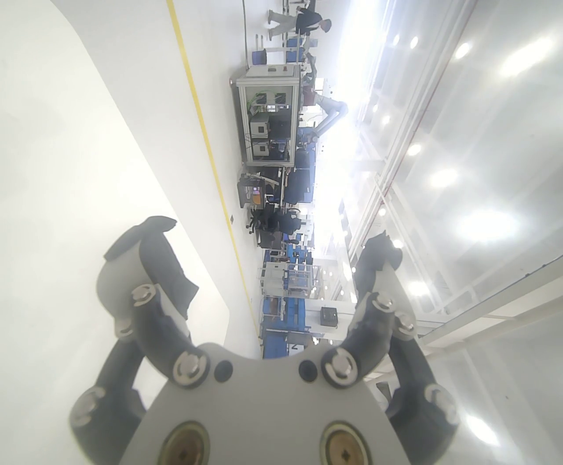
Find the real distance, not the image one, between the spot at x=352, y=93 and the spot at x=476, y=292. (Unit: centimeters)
862.9 centimeters

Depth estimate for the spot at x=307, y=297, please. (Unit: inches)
281.2 inches

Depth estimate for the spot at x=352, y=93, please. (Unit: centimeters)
866.6 centimeters

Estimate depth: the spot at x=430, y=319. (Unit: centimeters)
582.4 centimeters

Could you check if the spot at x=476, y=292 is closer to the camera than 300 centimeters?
No

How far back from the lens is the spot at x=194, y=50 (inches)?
68.5 inches

